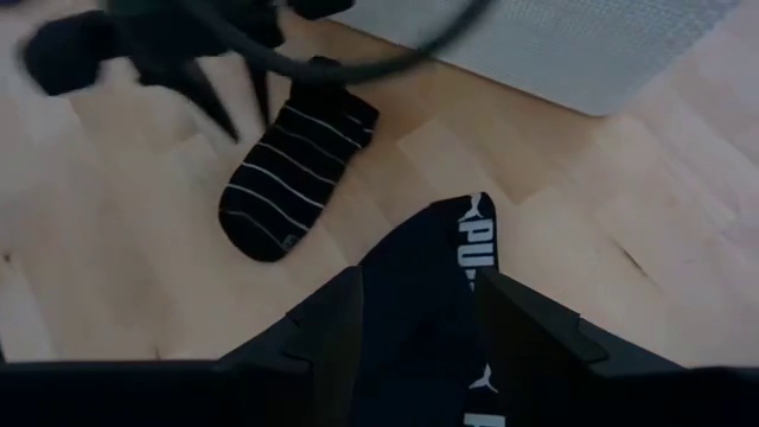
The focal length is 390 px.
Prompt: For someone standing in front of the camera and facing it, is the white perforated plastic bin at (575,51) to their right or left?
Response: left

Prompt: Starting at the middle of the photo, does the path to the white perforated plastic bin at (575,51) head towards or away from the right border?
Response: towards

